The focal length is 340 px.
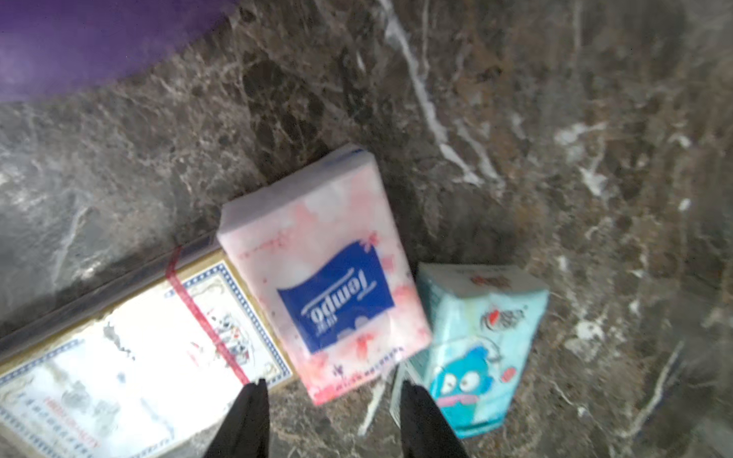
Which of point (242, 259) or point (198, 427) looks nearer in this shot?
point (242, 259)

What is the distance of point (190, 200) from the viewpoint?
0.111 m

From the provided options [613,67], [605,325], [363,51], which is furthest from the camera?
[605,325]

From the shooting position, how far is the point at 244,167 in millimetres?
115

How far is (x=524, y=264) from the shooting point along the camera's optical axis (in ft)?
0.579

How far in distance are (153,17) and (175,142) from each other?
34 millimetres

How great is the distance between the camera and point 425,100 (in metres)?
0.128

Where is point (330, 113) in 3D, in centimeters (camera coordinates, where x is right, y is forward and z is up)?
(-1.3, 11.8, 3.9)

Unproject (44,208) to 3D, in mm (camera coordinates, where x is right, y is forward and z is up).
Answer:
(-100, 98, 6)

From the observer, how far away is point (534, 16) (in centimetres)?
13.1

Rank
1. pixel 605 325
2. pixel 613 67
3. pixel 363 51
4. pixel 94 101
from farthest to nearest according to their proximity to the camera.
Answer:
pixel 605 325, pixel 613 67, pixel 363 51, pixel 94 101

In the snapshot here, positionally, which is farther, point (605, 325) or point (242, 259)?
point (605, 325)

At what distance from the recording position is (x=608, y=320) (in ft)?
0.708

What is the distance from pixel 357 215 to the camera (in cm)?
10.6

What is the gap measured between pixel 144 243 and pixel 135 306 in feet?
0.071

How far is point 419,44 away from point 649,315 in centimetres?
22.0

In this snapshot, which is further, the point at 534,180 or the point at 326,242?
the point at 534,180

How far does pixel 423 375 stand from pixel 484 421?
42 mm

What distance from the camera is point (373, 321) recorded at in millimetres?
124

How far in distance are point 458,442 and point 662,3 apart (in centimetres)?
18.4

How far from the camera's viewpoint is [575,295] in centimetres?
19.7

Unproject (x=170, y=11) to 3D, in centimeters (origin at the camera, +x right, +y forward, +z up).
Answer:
(-5.5, 8.9, 5.8)

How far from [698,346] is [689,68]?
193 millimetres
